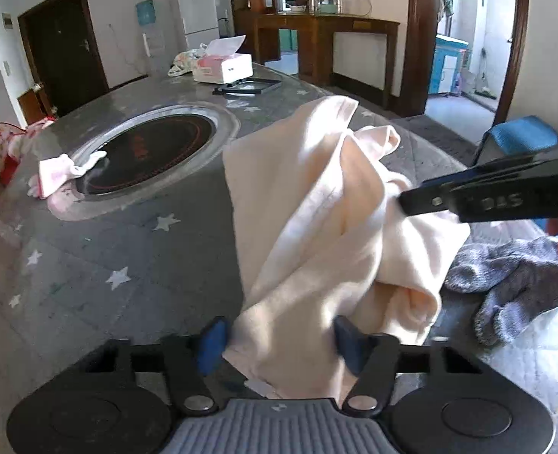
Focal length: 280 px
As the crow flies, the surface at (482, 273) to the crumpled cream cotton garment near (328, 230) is 13.0 centimetres.
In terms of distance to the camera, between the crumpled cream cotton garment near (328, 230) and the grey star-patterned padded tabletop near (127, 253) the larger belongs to the grey star-patterned padded tabletop.
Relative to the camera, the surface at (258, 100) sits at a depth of 45.9 centimetres.
